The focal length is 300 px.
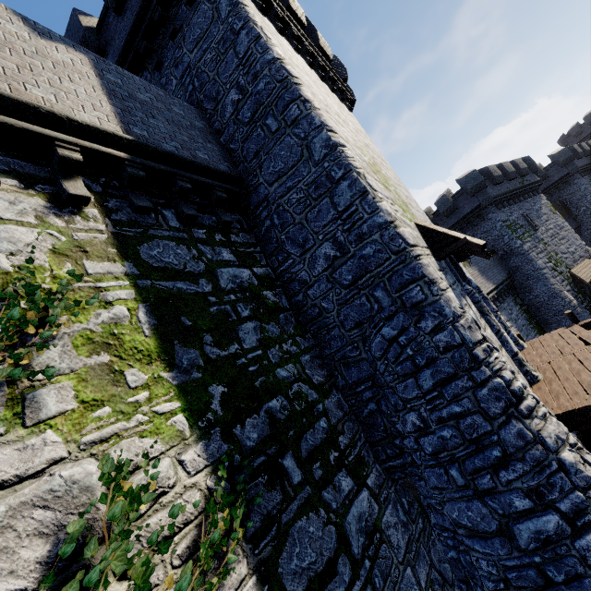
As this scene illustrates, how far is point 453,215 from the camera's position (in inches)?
1087

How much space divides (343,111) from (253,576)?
46.4 feet

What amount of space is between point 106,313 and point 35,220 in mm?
1544

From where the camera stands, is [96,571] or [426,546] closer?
[96,571]

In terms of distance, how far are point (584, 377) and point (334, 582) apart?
20.9ft

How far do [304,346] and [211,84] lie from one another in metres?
7.58

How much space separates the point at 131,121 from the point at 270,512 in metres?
7.13

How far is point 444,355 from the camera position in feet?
17.5

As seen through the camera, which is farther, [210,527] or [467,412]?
[467,412]

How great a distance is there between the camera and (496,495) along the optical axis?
4691 millimetres

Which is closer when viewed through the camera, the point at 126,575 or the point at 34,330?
the point at 126,575

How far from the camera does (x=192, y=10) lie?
27.3 ft

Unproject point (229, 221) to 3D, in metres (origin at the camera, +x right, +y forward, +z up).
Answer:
(-1.53, 6.86, 1.73)

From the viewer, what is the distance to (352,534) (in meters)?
4.82

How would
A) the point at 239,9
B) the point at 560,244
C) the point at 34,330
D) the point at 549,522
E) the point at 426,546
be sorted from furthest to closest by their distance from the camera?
the point at 560,244 → the point at 239,9 → the point at 426,546 → the point at 549,522 → the point at 34,330

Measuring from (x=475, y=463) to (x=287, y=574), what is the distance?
3.34 meters

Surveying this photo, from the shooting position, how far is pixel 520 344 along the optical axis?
1008 centimetres

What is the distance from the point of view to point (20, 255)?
11.6 ft

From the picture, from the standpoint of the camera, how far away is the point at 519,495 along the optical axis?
453cm

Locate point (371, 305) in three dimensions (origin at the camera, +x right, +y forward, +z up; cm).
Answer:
(160, 620, -20)

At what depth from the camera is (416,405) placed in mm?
5559

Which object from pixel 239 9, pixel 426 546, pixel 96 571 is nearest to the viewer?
pixel 96 571

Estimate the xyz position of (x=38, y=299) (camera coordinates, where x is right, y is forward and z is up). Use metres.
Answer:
(-2.88, 3.31, -0.05)
